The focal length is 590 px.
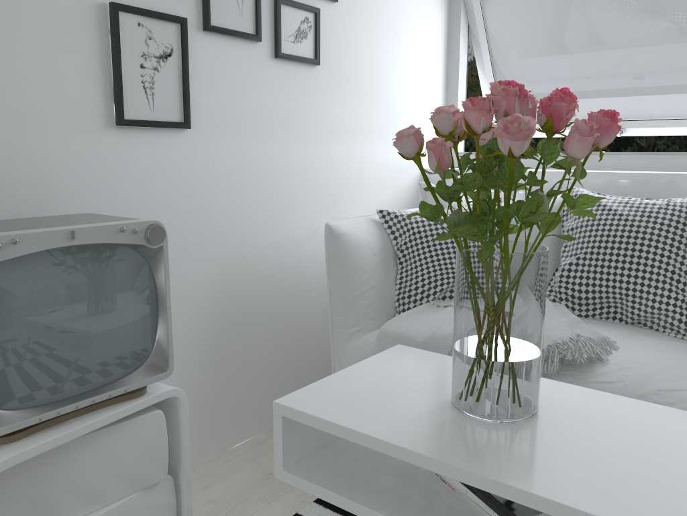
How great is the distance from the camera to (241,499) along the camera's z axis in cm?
172

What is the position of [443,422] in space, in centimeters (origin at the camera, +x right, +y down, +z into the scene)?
(18, 29, 107)

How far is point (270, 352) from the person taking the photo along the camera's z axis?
2126 mm

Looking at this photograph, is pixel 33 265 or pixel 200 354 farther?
pixel 200 354

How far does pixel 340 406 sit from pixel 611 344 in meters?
0.90

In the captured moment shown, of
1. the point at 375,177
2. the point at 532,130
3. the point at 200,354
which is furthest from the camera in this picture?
the point at 375,177

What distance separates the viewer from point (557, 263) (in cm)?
214

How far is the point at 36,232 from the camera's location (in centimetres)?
105

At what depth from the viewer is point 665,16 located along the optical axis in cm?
244

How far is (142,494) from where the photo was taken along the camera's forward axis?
1.29 metres

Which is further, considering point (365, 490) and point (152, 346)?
point (152, 346)

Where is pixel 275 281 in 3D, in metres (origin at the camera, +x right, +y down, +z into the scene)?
(-0.24, 0.08, 2.11)

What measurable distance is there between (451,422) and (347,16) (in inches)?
67.3

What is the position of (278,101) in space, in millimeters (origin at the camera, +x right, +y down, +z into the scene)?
(-222, -532, 2021)

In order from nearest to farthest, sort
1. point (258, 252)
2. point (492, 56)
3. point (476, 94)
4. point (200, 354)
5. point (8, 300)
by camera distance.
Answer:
1. point (8, 300)
2. point (200, 354)
3. point (258, 252)
4. point (492, 56)
5. point (476, 94)

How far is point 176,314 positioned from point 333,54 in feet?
3.70

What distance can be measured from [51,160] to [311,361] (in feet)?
4.03

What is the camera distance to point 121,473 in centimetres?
124

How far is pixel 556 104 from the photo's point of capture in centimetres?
100

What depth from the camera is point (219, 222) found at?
73.8 inches

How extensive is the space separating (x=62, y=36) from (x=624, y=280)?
1.73m

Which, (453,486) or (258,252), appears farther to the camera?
(258,252)

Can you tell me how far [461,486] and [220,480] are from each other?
1.00m
